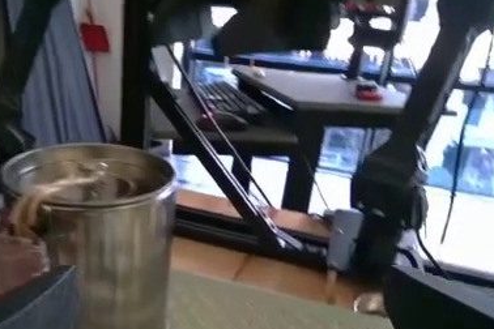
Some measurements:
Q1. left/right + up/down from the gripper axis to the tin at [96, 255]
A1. Left: 2.0 in and down: 0.8 in

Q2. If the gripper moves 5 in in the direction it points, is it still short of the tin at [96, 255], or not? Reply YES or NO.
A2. NO

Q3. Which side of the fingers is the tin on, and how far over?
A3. Left: 2.0 in

